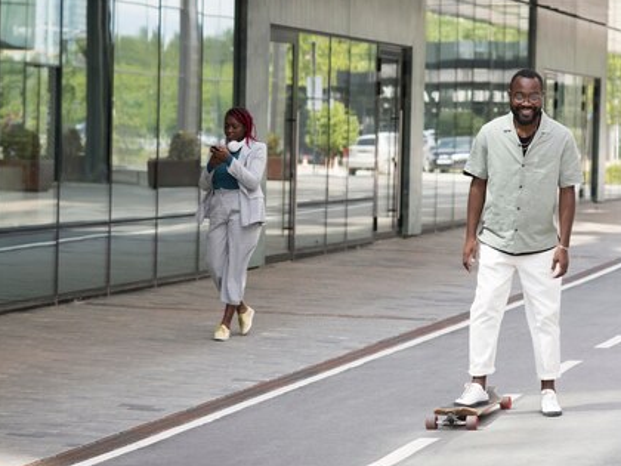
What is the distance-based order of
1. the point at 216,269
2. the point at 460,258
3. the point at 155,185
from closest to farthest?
the point at 216,269 < the point at 155,185 < the point at 460,258

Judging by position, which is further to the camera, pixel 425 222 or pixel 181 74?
pixel 425 222

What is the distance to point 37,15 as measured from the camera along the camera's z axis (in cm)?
1724

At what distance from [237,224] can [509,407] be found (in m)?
4.06

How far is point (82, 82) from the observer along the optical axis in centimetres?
1821

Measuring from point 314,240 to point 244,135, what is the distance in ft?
34.4

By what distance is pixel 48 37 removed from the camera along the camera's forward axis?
57.2ft

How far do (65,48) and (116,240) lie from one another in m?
2.15

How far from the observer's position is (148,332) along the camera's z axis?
15579 millimetres

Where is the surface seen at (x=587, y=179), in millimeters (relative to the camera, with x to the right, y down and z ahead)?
(6453, -1239, 44283)

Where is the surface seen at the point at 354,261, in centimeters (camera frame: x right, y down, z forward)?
(56, 36, 2430)

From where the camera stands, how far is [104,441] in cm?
1012

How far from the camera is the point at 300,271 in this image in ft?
73.5

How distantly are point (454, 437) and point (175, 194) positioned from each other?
10460mm

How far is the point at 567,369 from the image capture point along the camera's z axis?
1314 centimetres

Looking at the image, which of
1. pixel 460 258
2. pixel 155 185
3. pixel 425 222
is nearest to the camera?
pixel 155 185

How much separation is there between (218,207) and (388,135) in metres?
14.0

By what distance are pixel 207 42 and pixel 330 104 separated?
14.9 feet

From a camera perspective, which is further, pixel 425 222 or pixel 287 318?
pixel 425 222

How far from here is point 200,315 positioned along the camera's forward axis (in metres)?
17.0

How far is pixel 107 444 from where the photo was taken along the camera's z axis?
1003 cm

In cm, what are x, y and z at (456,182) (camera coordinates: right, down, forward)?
(250, -86, 3265)
